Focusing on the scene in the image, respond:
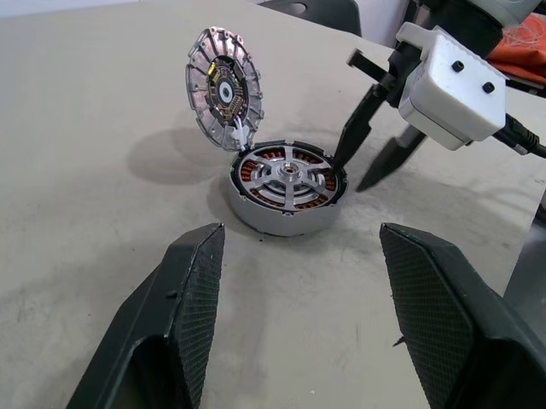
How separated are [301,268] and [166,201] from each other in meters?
0.116

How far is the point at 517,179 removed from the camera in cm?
33.1

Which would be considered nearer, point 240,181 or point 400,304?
point 400,304

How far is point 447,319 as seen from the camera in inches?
2.61

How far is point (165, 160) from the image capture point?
0.975ft

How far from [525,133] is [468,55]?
0.053 m

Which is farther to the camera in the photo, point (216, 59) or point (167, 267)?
point (216, 59)

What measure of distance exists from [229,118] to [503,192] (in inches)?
10.19

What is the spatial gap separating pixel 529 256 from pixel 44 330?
12.89 inches

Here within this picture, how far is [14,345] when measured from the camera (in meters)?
0.172

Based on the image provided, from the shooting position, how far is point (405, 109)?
17.3 cm

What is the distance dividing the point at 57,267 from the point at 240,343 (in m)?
0.124

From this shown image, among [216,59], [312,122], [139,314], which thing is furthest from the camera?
[312,122]

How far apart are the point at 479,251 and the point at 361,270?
99mm

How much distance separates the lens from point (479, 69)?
169mm

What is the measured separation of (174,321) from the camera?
0.060 metres

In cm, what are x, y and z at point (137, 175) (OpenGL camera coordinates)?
(-11.5, 2.4, -27.8)

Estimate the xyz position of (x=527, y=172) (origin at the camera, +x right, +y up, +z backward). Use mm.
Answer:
(253, 32, -341)

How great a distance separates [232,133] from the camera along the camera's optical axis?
9.58 inches

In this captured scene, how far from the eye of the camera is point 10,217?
232 mm

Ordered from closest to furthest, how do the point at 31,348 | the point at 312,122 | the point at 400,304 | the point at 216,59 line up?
the point at 400,304
the point at 31,348
the point at 216,59
the point at 312,122

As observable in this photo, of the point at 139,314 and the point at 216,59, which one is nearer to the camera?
the point at 139,314

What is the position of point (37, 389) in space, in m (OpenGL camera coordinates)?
(-0.114, -0.088, -0.158)
